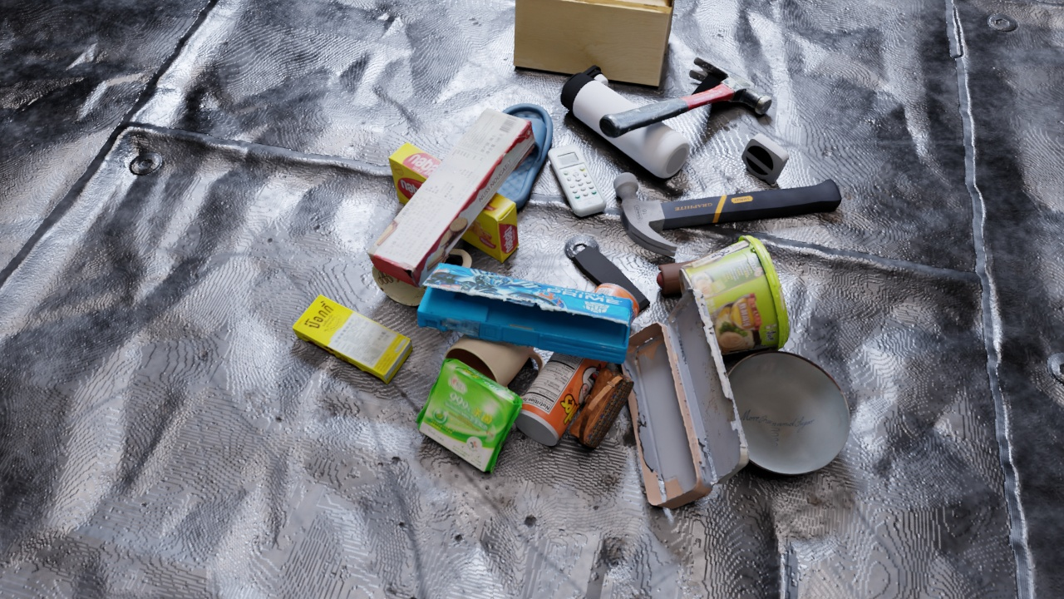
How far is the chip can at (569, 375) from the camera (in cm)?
93.3
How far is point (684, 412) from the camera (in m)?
0.829
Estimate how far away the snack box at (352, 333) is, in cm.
98.3
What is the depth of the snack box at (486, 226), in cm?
106.4
